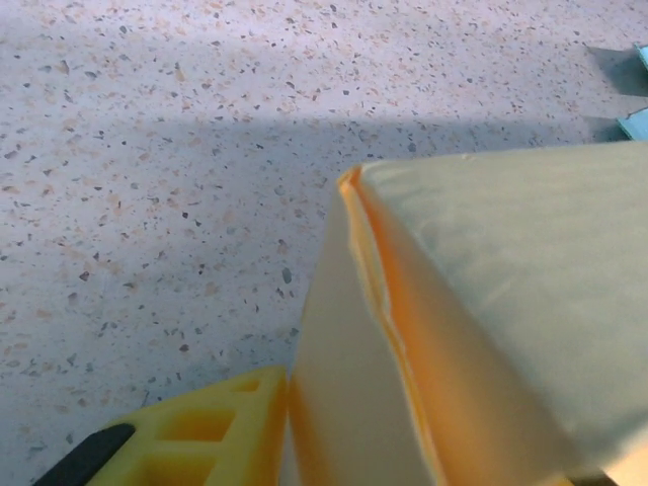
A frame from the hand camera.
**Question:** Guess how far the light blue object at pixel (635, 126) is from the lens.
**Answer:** Approximately 23.2 cm.

